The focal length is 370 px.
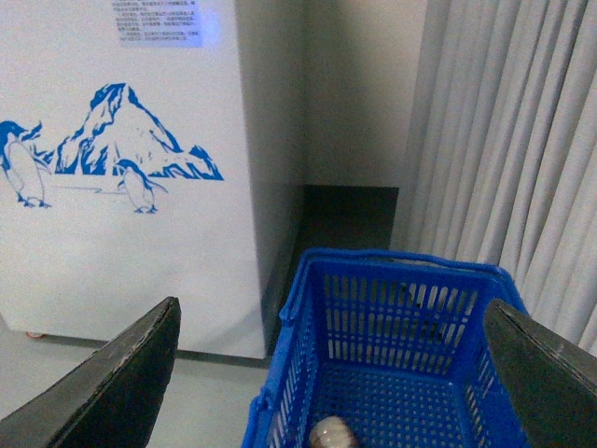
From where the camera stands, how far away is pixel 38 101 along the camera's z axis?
0.446m

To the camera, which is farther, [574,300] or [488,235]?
[488,235]

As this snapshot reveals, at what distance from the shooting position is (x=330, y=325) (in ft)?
2.257

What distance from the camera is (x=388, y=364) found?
2.329ft

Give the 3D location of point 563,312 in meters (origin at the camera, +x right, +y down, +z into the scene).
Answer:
(0.322, 0.102, 0.447)

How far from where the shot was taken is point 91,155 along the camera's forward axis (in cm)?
47.6

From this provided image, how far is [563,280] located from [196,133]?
474 mm

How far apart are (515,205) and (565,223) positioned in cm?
8.2

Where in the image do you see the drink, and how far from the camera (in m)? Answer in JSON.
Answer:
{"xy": [328, 434], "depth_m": 0.575}

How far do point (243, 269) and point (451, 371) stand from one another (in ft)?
1.376

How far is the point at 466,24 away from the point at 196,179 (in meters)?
0.481

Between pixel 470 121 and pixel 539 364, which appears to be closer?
pixel 539 364

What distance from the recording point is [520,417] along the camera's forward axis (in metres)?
0.087

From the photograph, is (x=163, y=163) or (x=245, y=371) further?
(x=245, y=371)

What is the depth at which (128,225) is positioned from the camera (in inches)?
20.74

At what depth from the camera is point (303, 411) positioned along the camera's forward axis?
59.6 cm

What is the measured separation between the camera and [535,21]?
43.2 centimetres

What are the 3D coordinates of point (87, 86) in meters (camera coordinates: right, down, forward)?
(-0.247, -0.166, 0.429)
